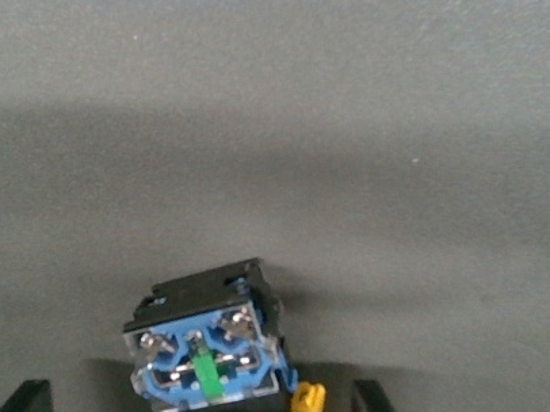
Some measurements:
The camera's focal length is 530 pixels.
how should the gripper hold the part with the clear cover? Gently, by its solid black housing.
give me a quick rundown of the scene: A small black and blue component with a clear cover, metal contacts and a green piece sits near the bottom of the view, with a yellow piece beside it. Dark gripper tips show at the bottom edge. The rest is a plain, softly shadowed grey surface.
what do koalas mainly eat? Koalas mainly eat eucalyptus leaves.
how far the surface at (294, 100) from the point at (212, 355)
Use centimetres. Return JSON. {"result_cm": 6.7}
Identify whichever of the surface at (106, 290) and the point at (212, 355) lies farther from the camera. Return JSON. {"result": "surface at (106, 290)"}
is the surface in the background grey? Yes, it's grey.
